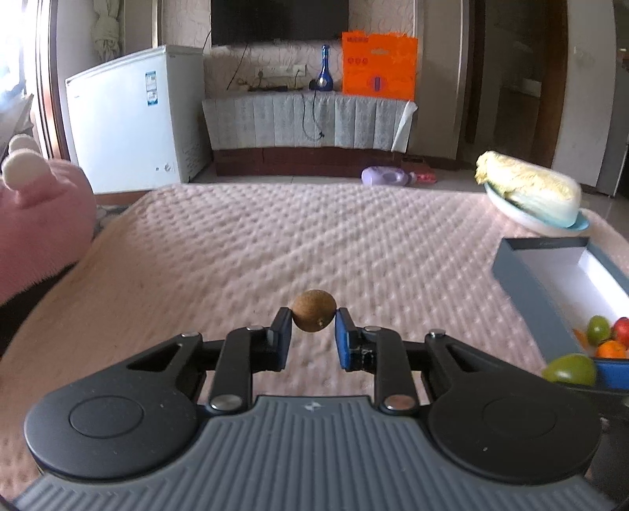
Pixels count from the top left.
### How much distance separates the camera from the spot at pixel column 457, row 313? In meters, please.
0.232 meters or so.

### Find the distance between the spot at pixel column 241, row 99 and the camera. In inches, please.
It's about 58.3 inches away.

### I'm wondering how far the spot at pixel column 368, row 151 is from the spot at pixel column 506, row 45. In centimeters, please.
Close to 261.0 centimeters.

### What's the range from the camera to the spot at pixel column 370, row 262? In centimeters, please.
Somewhere near 29.3 centimeters.

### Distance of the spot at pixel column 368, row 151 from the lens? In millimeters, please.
The depth is 1607 millimeters.

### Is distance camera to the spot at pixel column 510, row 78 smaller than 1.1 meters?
no

